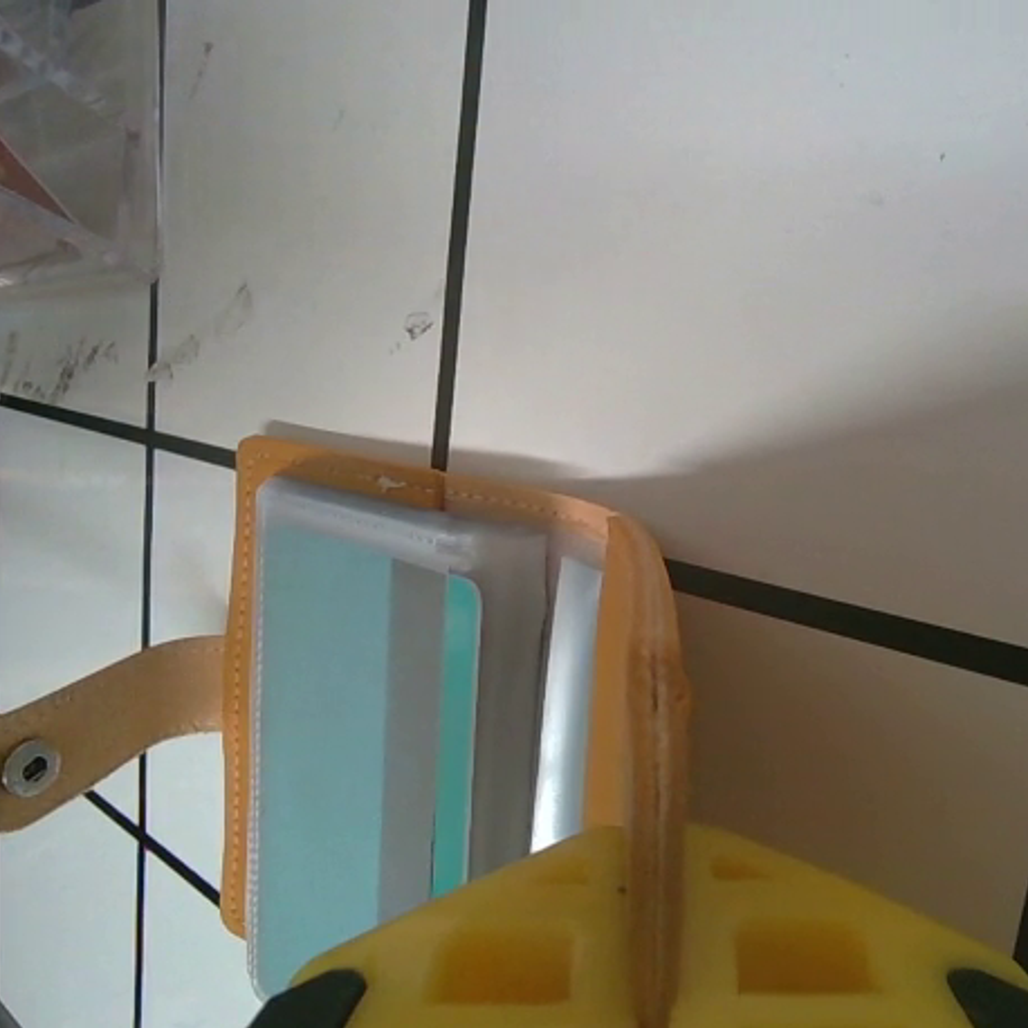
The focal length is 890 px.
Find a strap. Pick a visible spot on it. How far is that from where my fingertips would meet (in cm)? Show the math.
Where the fingertips would meet: at (651, 875), depth ≈ 9.3 cm
Strap: at (72, 741), depth ≈ 15.6 cm
Ahead = object depth - fingertip depth = 15.6 - 9.3 = 6.3 cm
Right of the fingertips ≈ -10.1 cm
Down from the fingertips ≈ 0.0 cm
Distance = sqrt(ahead^2 + right^2 + down^2) = sqrt(6.3^2 + (-10.1)^2 + 0.0^2) = 11.9 cm
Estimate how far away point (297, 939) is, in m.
0.15
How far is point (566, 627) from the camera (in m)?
0.12
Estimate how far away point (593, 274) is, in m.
0.12
